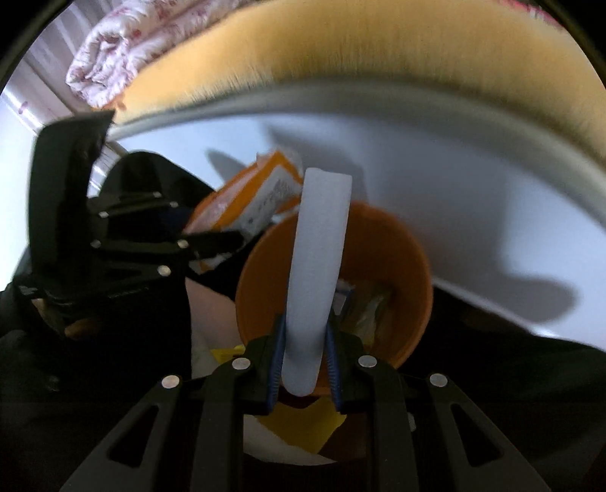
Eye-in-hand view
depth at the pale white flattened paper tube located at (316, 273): 102mm
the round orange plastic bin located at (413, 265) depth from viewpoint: 264mm
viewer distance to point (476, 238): 210mm
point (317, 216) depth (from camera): 96mm
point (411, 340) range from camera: 208mm
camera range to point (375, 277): 408mm
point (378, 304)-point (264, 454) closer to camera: point (264, 454)
